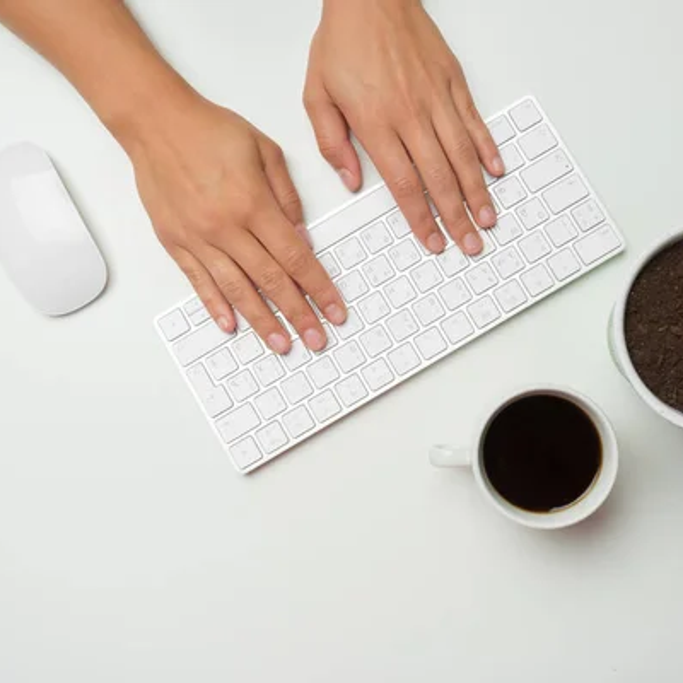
I need the width of the white ceramic cup. Answer in centimeters. Tell me briefly.
=> Somewhere near 8.3 cm.
Longest visible extent of the white keyboard? Answer in centimeters. Tell me briefly.
=> Around 28.6 cm, longest side.
